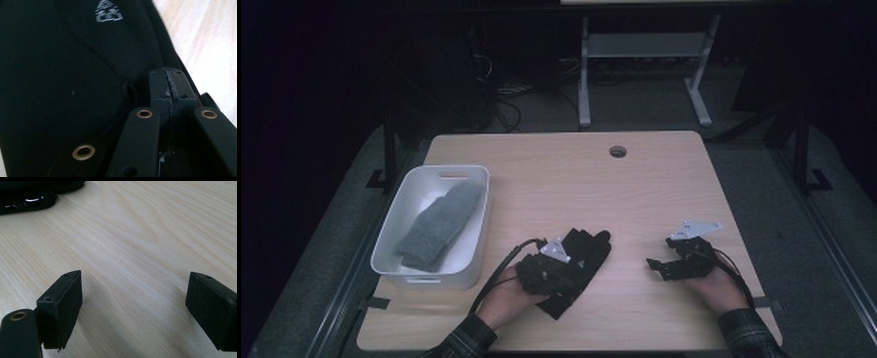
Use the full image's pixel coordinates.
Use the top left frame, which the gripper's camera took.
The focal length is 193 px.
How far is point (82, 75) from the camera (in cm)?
9.8
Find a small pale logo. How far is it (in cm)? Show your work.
Location: (108, 11)
Edge pixels: (94, 11), (118, 9)
Apparent size = √((118 - 94)² + (11 - 9)²) = 24 px
Real size ≈ 1.5 cm
Distance = focal length · real size / apparent size = 193 · 1.5 / 24 = 12.1 cm
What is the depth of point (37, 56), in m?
0.095
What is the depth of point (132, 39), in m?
0.114
